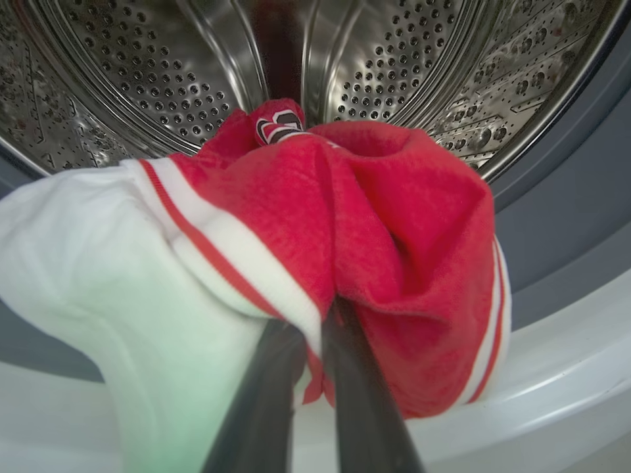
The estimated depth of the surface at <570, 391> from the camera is 163 millimeters.
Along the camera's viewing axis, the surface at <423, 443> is 175 millimeters out.
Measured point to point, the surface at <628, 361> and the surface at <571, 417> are 42 millimeters apart.
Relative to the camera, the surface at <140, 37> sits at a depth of 345 millimeters.
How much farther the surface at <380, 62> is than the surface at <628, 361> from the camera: 239 millimeters.
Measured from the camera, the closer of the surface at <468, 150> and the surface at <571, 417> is the surface at <571, 417>.
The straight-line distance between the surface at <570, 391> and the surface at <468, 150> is 259 millimeters.
